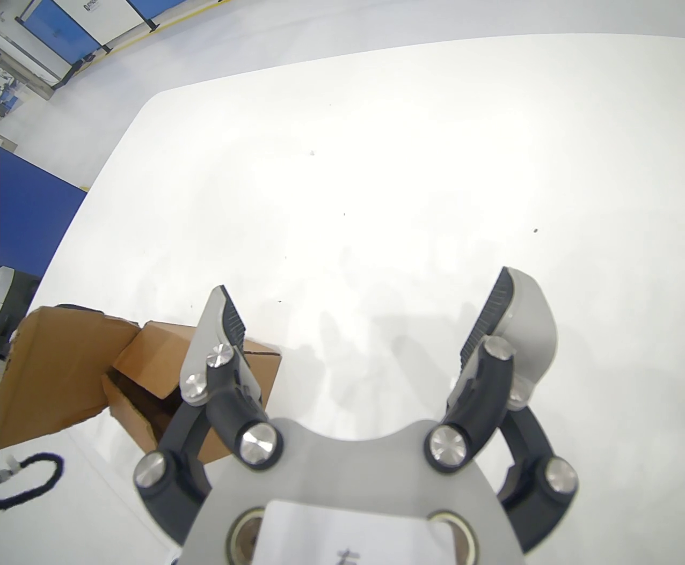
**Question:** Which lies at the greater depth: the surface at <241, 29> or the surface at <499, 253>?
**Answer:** The surface at <241, 29>

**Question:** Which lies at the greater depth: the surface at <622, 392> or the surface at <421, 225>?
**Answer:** The surface at <421, 225>

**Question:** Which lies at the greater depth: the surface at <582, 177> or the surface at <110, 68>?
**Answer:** The surface at <110, 68>

